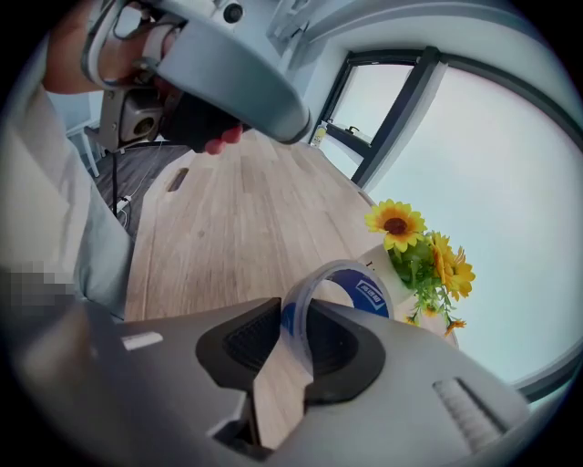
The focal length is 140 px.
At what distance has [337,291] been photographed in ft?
0.74

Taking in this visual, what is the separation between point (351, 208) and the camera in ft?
1.46

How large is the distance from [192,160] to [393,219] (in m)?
0.53

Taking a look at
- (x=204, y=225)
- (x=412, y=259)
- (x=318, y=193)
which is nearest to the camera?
(x=412, y=259)

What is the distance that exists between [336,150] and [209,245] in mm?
1378

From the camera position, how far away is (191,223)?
0.21 metres

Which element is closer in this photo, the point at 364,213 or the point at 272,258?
the point at 272,258

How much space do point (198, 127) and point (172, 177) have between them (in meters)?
0.31

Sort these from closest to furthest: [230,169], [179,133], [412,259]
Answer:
[179,133] → [412,259] → [230,169]

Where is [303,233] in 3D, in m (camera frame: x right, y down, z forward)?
(0.022, 0.005, 0.289)

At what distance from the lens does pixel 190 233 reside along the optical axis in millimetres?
200

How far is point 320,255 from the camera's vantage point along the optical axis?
0.867ft

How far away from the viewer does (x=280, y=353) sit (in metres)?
0.14

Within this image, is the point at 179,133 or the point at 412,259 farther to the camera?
the point at 412,259

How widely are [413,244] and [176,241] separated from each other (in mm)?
346

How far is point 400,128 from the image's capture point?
58.2 centimetres

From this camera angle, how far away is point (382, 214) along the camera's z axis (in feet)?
0.67

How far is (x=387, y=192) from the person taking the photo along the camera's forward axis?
782 mm

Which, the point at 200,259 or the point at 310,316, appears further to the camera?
the point at 200,259

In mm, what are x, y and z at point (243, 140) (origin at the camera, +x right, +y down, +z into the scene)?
(-237, -433, 565)

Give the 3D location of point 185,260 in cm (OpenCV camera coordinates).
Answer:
(-16.0, 4.2, 17.1)

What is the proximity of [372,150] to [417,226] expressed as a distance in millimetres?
871

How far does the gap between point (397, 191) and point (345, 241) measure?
0.70 metres
